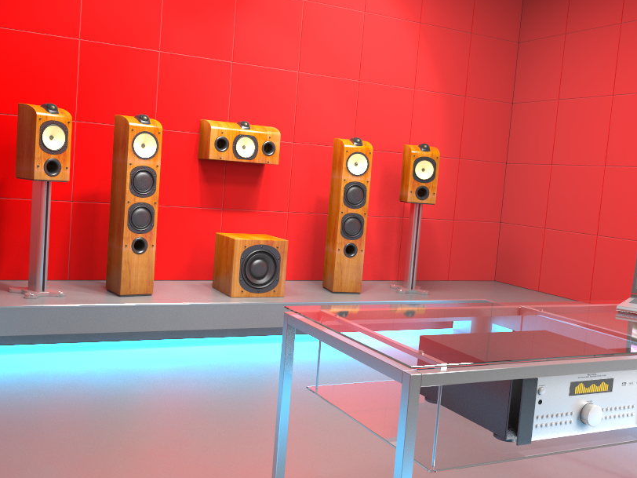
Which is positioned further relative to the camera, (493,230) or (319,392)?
(493,230)

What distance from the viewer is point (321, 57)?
500 centimetres

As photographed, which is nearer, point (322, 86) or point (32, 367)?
point (32, 367)

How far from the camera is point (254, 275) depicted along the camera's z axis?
429 cm

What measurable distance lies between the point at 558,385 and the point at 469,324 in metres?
0.27

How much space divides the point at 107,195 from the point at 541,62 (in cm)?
353

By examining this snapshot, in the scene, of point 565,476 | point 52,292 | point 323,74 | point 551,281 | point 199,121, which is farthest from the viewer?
point 551,281

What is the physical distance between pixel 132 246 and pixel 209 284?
2.62 ft

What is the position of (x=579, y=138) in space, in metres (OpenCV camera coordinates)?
(1.94, -0.75, 5.24)

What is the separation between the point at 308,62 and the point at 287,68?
0.17 meters

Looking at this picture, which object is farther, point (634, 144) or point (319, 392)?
point (634, 144)

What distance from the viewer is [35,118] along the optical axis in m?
3.63

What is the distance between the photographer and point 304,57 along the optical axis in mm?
4939

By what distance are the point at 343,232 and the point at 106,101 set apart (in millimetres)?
1745

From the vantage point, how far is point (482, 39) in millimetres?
5646

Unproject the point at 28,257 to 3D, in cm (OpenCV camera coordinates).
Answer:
(-178, 12, 423)

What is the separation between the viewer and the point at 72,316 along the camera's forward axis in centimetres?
363

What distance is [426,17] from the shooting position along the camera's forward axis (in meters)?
5.38

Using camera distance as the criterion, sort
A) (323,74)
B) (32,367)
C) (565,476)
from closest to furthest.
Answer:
(565,476) → (32,367) → (323,74)

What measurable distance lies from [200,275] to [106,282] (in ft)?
2.57

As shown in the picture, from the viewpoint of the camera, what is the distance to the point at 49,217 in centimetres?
378

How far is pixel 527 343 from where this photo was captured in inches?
61.2

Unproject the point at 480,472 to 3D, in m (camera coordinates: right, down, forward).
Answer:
(0.59, 0.85, 2.55)
